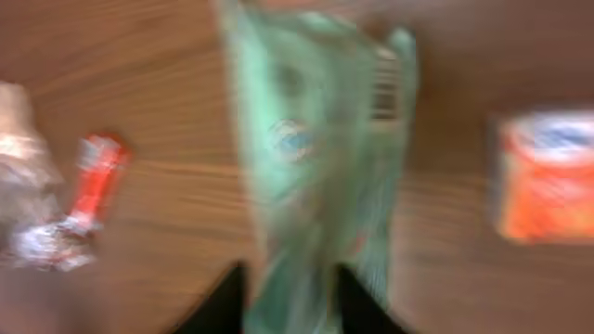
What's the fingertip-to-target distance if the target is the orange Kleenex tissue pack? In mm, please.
155mm

